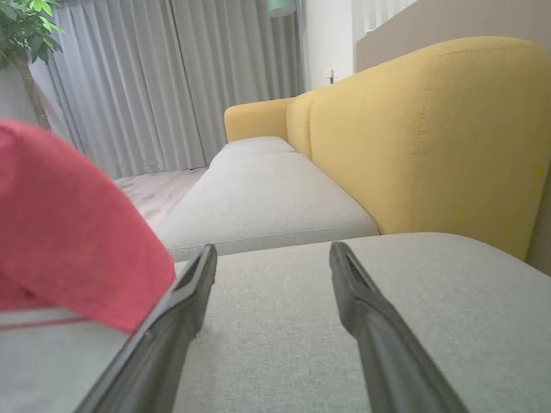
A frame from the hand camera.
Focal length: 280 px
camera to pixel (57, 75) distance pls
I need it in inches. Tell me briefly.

Around 131.6 in.

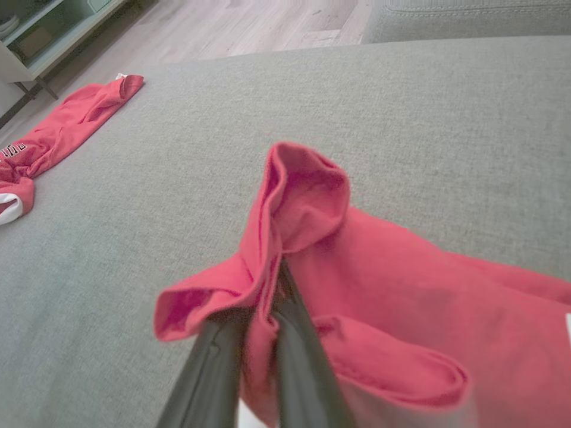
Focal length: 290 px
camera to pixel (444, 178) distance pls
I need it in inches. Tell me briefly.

Around 7.5 in.

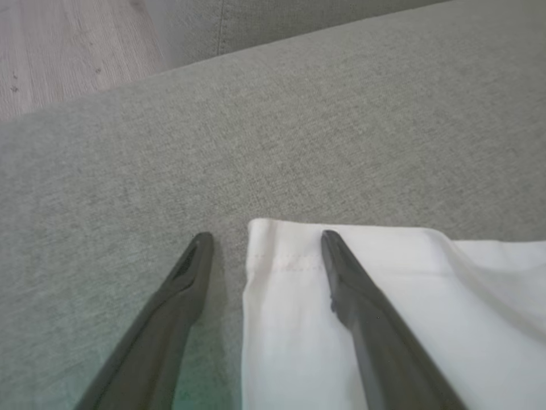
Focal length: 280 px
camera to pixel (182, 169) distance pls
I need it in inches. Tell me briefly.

Around 4.1 in.

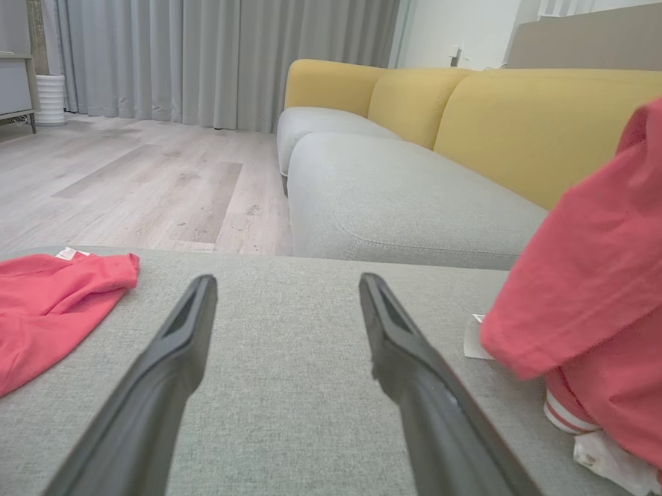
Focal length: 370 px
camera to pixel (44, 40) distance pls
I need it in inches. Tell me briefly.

Around 97.2 in.

